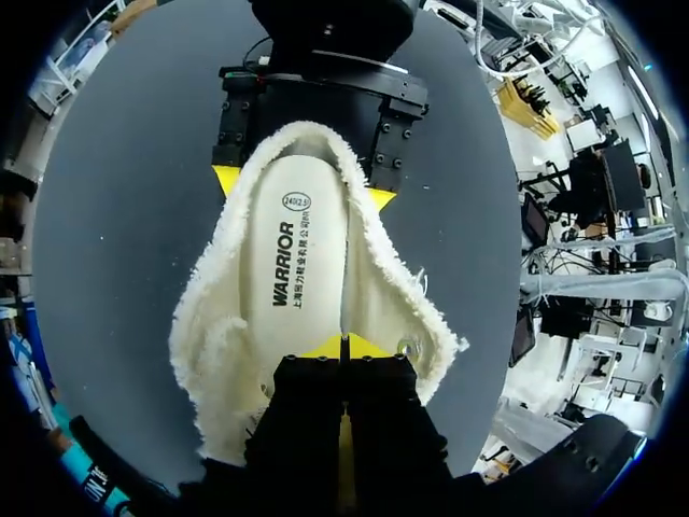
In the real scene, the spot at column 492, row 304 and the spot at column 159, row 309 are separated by 30.6 centimetres, point to point.
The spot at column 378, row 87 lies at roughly 10.0 centimetres from the camera.
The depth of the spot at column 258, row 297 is 12.4 centimetres.
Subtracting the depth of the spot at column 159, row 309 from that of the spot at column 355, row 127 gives 4.5 centimetres.
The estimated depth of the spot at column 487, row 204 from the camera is 20.4 centimetres.
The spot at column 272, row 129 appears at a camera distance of 15.4 centimetres.
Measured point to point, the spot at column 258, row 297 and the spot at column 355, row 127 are 15.2 centimetres apart.
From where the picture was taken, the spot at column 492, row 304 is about 20.0 centimetres away.
